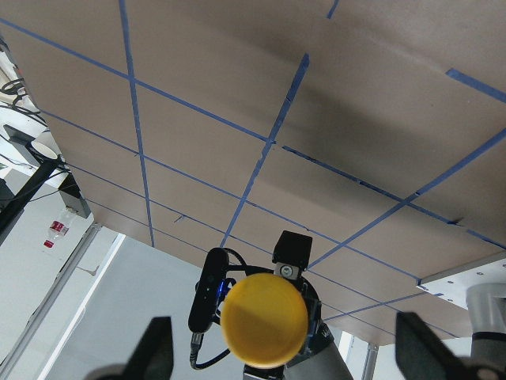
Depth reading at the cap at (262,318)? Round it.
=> 18 cm
